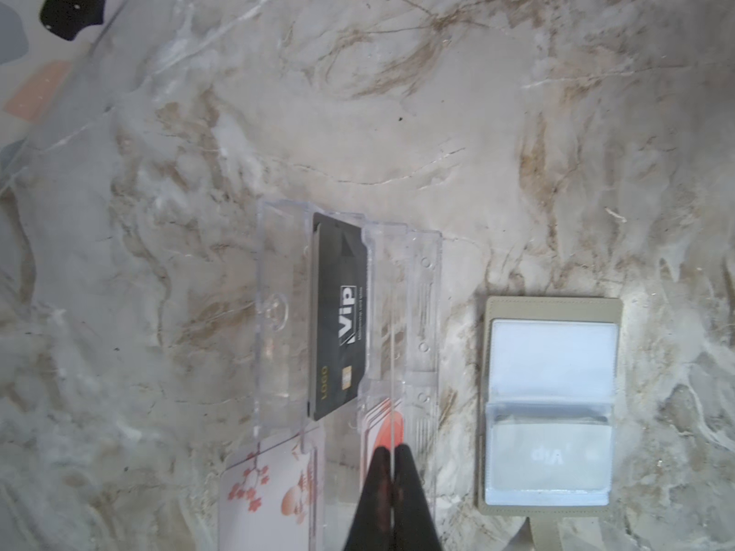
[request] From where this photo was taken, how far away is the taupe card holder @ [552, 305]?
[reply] 9.0 inches
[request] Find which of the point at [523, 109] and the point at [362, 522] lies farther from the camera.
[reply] the point at [523, 109]
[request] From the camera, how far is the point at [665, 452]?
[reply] 8.7 inches
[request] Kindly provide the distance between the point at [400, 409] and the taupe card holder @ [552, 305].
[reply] 5.5 inches
